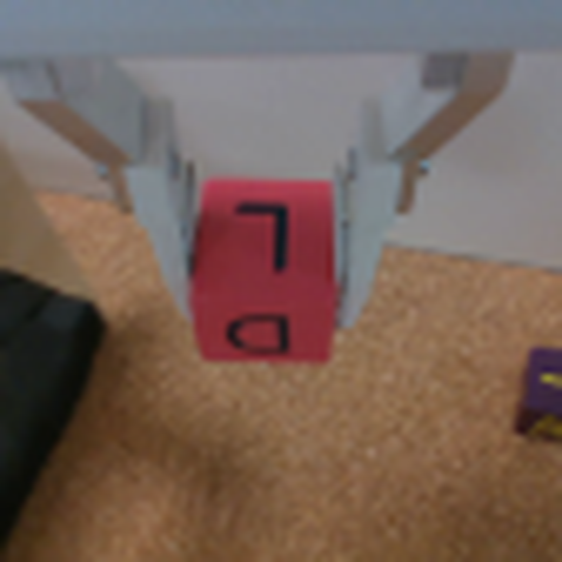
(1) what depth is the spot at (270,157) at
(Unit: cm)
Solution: Somewhere near 42.8 cm.
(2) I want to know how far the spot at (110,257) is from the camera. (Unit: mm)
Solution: 463 mm, roughly.
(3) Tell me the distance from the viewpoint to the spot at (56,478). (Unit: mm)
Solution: Approximately 388 mm.
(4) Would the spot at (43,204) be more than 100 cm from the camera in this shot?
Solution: No
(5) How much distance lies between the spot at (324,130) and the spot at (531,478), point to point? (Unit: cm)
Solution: approx 21.4 cm
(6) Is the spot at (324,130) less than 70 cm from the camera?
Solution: Yes
